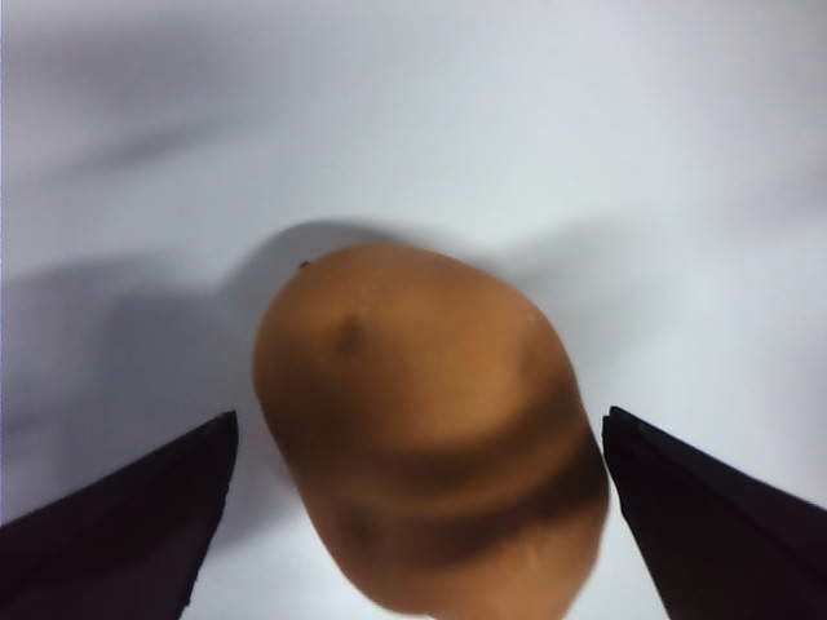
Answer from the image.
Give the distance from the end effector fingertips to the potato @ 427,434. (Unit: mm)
The potato @ 427,434 is 20 mm away.
